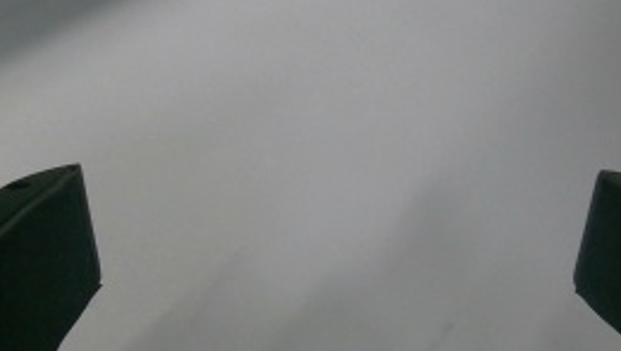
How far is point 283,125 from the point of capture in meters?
0.160

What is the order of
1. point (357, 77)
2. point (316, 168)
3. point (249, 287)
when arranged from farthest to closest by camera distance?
point (357, 77) > point (316, 168) > point (249, 287)

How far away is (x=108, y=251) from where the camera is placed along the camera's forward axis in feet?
0.434

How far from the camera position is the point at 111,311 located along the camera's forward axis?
0.124 m

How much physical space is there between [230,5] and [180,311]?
112 mm

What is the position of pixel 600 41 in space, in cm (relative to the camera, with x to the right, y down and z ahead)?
(10.7, -4.9, 19.4)

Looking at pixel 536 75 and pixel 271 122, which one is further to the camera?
pixel 536 75

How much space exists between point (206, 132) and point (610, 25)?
157mm

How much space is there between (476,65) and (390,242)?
0.077m

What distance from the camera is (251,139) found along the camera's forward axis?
0.156 metres

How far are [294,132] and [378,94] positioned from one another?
32 millimetres

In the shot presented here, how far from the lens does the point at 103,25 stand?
0.176 m

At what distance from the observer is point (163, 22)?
17.9 cm

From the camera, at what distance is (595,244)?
85 millimetres

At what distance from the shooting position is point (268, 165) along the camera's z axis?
5.96 inches

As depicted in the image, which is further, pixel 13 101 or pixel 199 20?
pixel 199 20

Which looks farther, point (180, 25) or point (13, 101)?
point (180, 25)

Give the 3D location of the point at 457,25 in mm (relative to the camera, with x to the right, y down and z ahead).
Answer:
(53, -54, 192)

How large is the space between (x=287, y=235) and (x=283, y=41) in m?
0.073

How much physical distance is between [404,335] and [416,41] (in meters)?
0.105

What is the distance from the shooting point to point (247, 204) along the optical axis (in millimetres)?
144

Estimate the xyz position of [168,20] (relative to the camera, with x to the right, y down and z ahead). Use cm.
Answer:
(-4.9, -5.3, 18.0)

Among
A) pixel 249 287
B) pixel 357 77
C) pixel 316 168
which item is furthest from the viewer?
pixel 357 77
